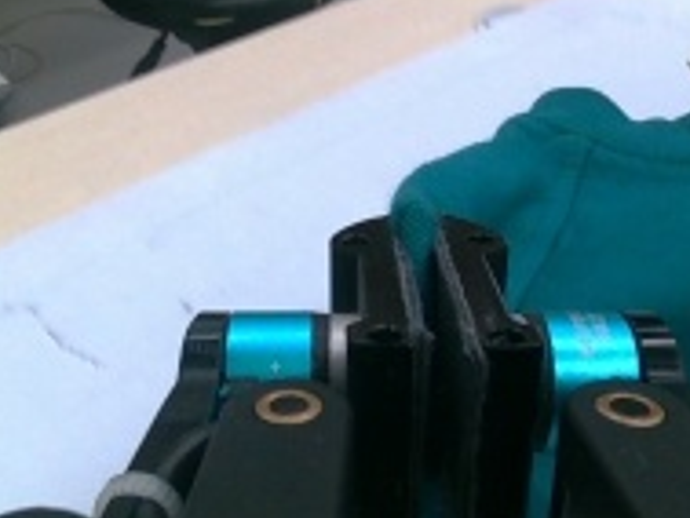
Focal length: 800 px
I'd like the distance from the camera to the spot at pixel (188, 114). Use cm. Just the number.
35.9
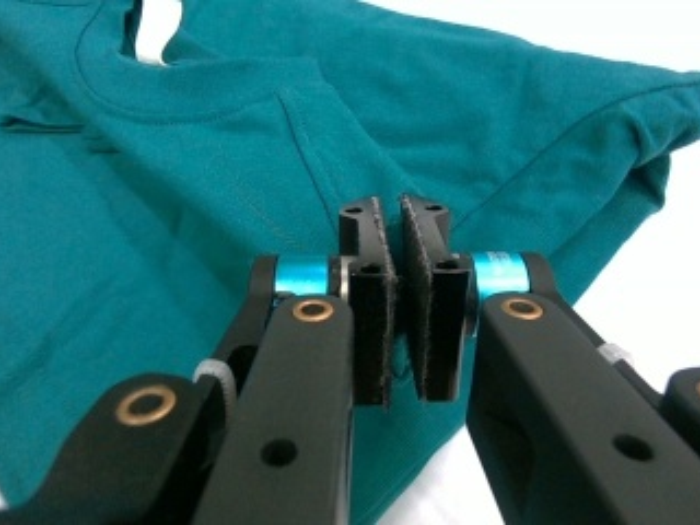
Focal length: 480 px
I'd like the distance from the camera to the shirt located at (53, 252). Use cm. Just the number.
17.5
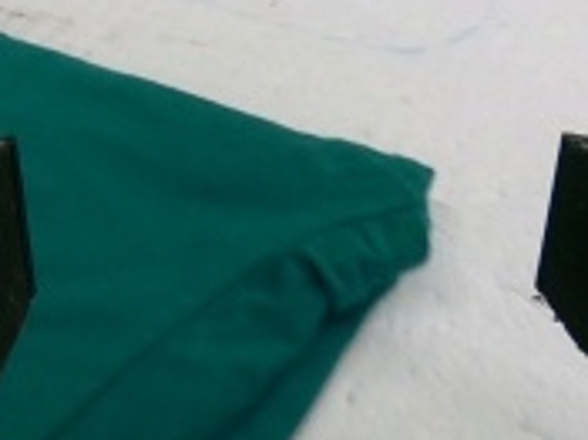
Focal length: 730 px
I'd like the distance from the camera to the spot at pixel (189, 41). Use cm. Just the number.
26.5
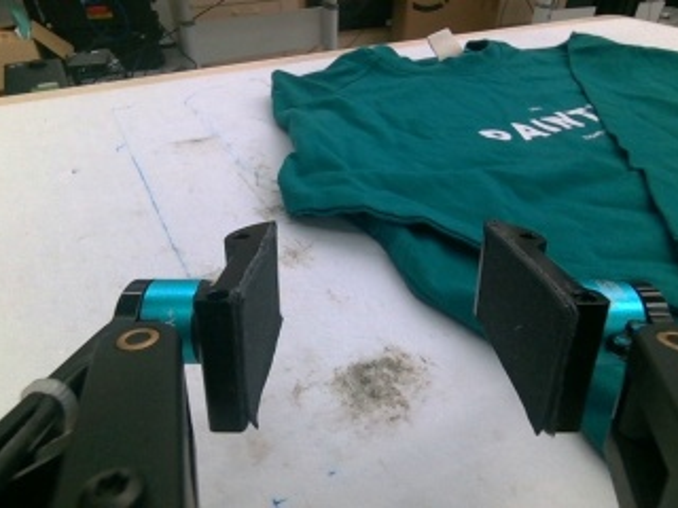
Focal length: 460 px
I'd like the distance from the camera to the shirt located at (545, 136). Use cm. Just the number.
30.0
